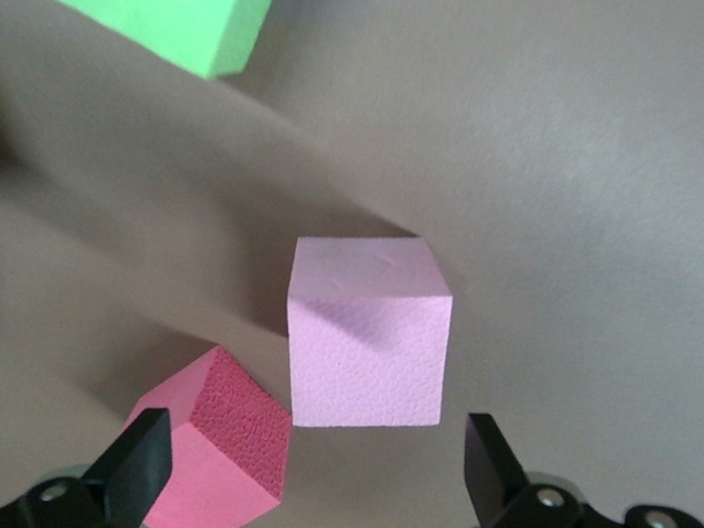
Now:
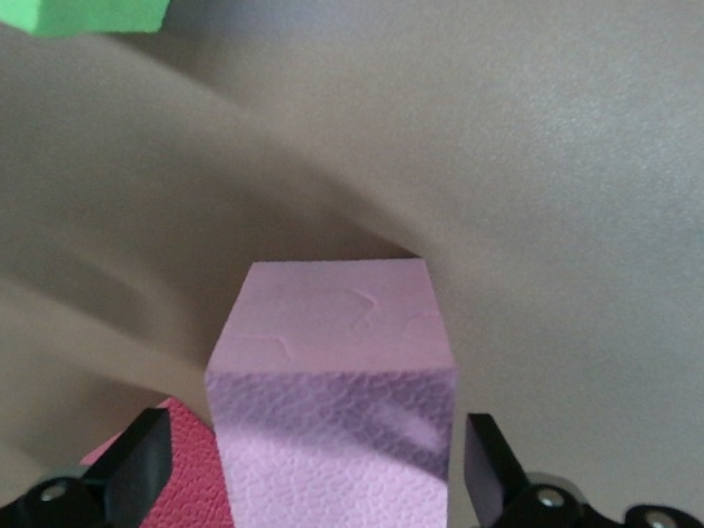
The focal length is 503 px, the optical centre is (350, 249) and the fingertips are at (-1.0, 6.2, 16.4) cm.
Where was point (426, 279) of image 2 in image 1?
[426, 249]
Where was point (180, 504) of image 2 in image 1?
[232, 418]
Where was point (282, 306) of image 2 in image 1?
[328, 263]
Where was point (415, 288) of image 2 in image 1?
[419, 254]
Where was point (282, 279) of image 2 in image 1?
[323, 247]
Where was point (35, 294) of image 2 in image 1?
[120, 261]
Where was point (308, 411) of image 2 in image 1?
[355, 325]
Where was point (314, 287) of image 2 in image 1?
[348, 253]
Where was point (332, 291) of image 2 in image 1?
[361, 255]
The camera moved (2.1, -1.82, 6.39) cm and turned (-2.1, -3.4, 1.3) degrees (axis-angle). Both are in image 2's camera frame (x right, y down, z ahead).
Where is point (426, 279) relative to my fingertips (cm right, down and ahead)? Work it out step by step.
Same point in image 1: (426, 249)
Lens distortion: small
Corrected for the turn = (426, 249) rotated by (2.1, 3.4, -1.3) degrees = (457, 228)
Shift in y = 228 - 279 = -51 px
Pixels from centre = 228 - 249 = -21 px
Depth = (focal length * move down - pixels from centre * move ahead) / shift = (503 * (-1.82) - (-21) * 6.39) / (-51) = (-915.46 - (-134.19)) / (-51) = -781.27 / (-51) = 15.3 cm
Right of the camera = (x - centre x) * depth / focal length = (426 - 350) * 15.3 / 503 = 2.3 cm
Down from the camera = (y - centre y) * depth / focal length = (279 - 249) * 15.3 / 503 = 0.9 cm
Offset = (right, down, depth) - fingertips = (2.3, 0.9, 15.3) - (-1.0, 6.2, 16.4) = (3.3, -5.3, -1.1) cm
Is that point where the fingertips would close? no
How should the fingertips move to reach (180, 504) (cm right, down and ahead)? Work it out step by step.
Same point in image 1: (232, 418)
Lens distortion: small
Corrected for the turn = (232, 418) rotated by (2.1, 3.4, -1.3) degrees = (268, 398)
Shift in y = 398 - 504 = -106 px
Pixels from centre = 398 - 249 = 149 px
Depth = (focal length * move down - pixels from centre * move ahead) / shift = (503 * (-1.82) - 149 * 6.39) / (-106) = (-915.46 - 952.11) / (-106) = -1867.57 / (-106) = 17.6 cm
Right of the camera = (x - centre x) * depth / focal length = (180 - 350) * 17.6 / 503 = -5.9 cm
Down from the camera = (y - centre y) * depth / focal length = (504 - 249) * 17.6 / 503 = 8.9 cm
Offset = (right, down, depth) - fingertips = (-5.9, 8.9, 17.6) - (-1.0, 6.2, 16.4) = (-4.9, 2.7, 1.2) cm
Is that point where the fingertips would close? no
